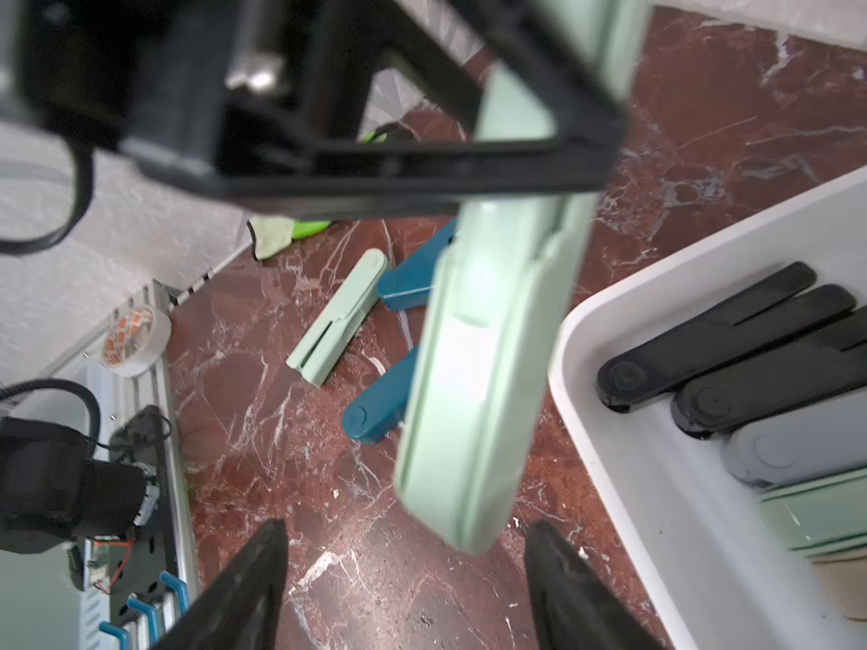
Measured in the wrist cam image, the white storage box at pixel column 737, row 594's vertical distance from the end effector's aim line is 0.123 m down.
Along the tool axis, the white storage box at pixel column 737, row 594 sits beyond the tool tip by 0.056 m.
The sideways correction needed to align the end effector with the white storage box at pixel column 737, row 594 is 0.183 m right.
